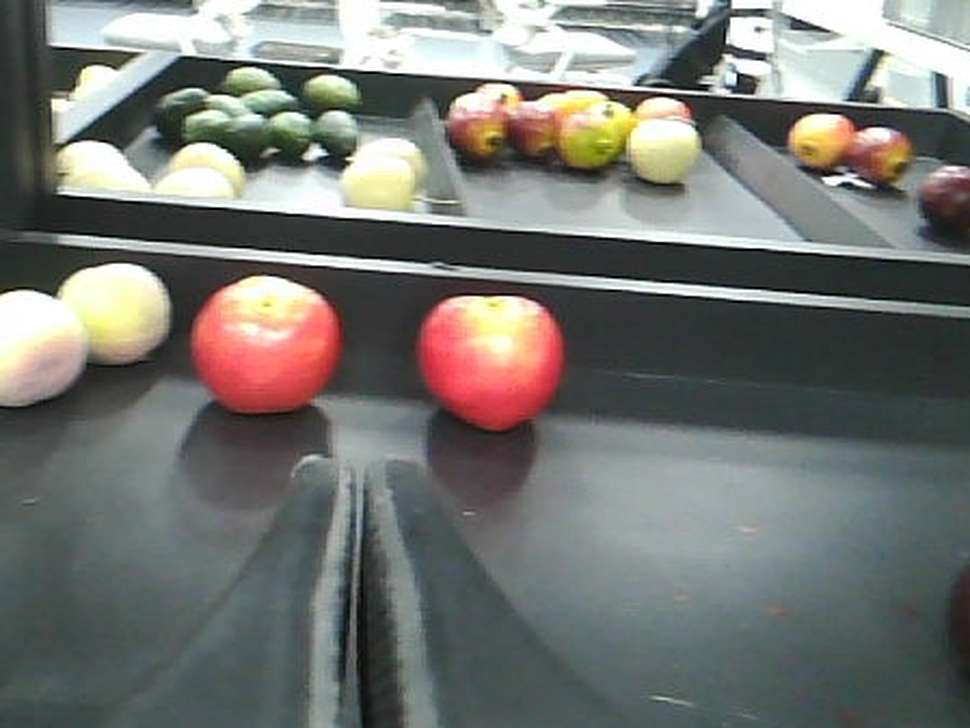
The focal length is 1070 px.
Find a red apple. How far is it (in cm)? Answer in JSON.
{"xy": [489, 353], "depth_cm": 70.5}
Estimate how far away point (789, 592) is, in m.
0.59
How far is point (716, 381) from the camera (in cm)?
83.6
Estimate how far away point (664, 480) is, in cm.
69.1
